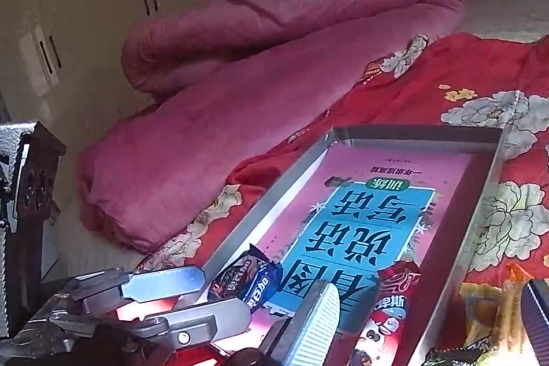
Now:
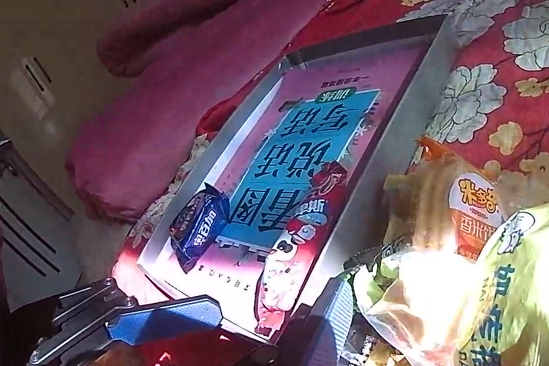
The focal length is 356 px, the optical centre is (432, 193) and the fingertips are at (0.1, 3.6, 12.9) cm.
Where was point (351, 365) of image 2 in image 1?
out of view
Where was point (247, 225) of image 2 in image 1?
[301, 298]
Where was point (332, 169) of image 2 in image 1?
[406, 267]
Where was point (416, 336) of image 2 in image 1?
out of view
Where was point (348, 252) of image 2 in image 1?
[429, 345]
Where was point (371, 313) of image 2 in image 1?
out of view
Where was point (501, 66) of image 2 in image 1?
[547, 189]
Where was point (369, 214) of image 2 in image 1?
[443, 314]
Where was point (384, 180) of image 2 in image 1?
[459, 286]
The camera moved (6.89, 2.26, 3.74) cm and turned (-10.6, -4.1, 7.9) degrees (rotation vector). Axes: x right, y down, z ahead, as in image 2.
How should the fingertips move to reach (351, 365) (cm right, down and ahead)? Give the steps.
Match in image 1: out of view, so can't triangulate
Depth ≈ 13.3 cm
Right of the camera ≈ -3.4 cm
Down from the camera ≈ 7.2 cm
From the fingertips = (right, down, depth) − fingertips = (-3.4, 7.2, 13.3) − (0.1, 3.6, 12.9) = (-3.5, 3.6, 0.4) cm
Would the fingertips close on that exact spot? no
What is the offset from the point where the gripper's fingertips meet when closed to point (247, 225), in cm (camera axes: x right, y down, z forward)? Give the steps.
Match in image 1: (301, 298)
Lens distortion: too large to triangulate
Depth ≈ 25.5 cm
Right of the camera ≈ -14.8 cm
Down from the camera ≈ 2.6 cm
From the fingertips = (right, down, depth) − fingertips = (-14.8, 2.6, 25.5) − (0.1, 3.6, 12.9) = (-14.9, -1.0, 12.6) cm
Would the fingertips close on that exact spot? no
